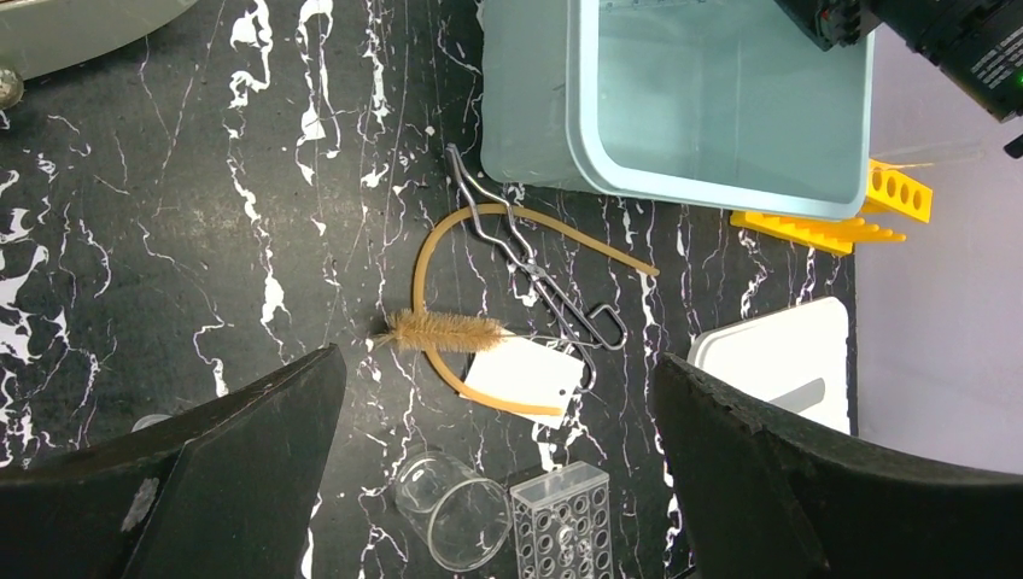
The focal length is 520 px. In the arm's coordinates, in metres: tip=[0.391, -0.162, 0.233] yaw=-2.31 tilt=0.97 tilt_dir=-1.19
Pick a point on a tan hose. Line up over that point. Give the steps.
Tan hose: at (487, 210)
Spot straight below the gripper: (314, 310)
Offset right in the picture ≈ 0.123 m
Offset up in the picture ≈ 0.070 m
Picture right, in the arm's axes = (cos(yaw), sin(yaw)) = (cos(-2.31), sin(-2.31)) = (-0.674, -0.739)
Picture up, in the arm's axes = (-sin(yaw), cos(yaw)) = (0.739, -0.674)
Move = offset right × picture right + offset up × picture up = 0.123 × (-0.674, -0.739) + 0.070 × (0.739, -0.674) = (-0.031, -0.138) m
Target = tip + move = (0.391, -0.162) + (-0.031, -0.138) = (0.360, -0.300) m
Length of the move = √((-0.031)² + (-0.138)²) = 0.141 m
Lined up to begin with (within 0.02 m)? 0.141 ≥ 0.02, so no
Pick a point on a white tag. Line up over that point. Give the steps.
White tag: at (524, 373)
Spot straight below the gripper: (314, 310)
Offset right in the picture ≈ 0.157 m
Offset up in the picture ≈ -0.055 m
Picture right, in the arm's axes = (cos(yaw), sin(yaw)) = (cos(-2.31), sin(-2.31)) = (-0.674, -0.739)
Picture up, in the arm's axes = (-sin(yaw), cos(yaw)) = (0.739, -0.674)
Move = offset right × picture right + offset up × picture up = 0.157 × (-0.674, -0.739) + (-0.055) × (0.739, -0.674) = (-0.146, -0.079) m
Target = tip + move = (0.391, -0.162) + (-0.146, -0.079) = (0.245, -0.241) m
Length of the move = √((-0.146)² + (-0.079)²) = 0.166 m
Lined up to begin with (within 0.02 m)? 0.166 ≥ 0.02, so no
